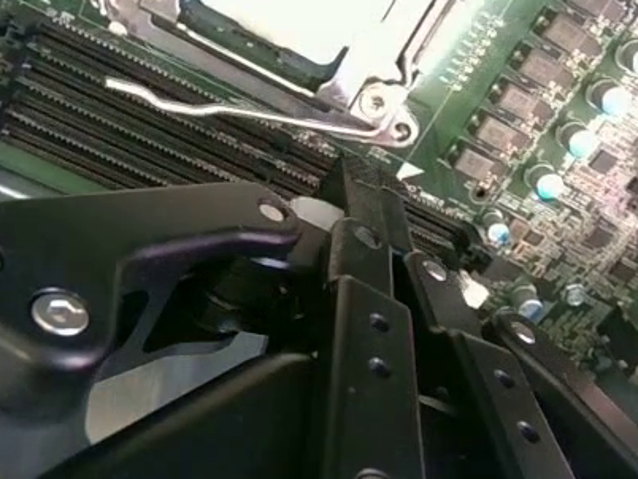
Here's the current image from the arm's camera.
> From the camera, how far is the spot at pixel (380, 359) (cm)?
Around 8.4 centimetres.
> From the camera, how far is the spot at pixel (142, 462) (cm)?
Around 6.3 centimetres.
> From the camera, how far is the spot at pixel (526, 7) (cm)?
Around 16.2 centimetres.
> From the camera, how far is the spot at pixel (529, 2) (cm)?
Around 16.1 centimetres.
